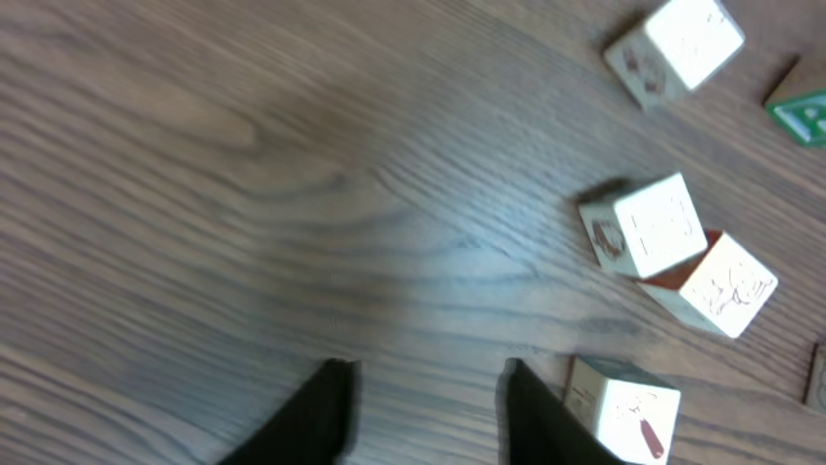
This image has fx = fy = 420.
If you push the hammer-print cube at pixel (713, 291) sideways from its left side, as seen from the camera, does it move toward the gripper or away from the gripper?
away from the gripper
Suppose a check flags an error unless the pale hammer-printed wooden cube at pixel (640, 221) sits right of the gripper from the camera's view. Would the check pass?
yes
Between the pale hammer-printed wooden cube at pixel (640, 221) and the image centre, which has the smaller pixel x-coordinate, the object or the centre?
the centre
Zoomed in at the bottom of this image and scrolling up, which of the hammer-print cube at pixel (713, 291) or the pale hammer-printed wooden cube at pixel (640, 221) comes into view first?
the hammer-print cube
